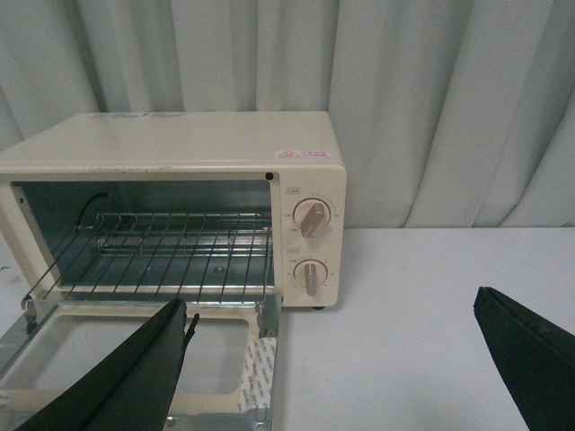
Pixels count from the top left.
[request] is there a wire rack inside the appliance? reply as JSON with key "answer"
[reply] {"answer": "yes"}
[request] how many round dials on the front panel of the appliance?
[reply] There are two dials on the front panel.
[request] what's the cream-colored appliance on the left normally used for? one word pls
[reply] Cooking
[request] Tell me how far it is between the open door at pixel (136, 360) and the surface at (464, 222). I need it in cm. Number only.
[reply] 61.6
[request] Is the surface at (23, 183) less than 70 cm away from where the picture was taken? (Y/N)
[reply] Y
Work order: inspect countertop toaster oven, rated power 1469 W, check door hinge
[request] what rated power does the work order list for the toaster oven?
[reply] The work order lists a rated power of 1469 W.
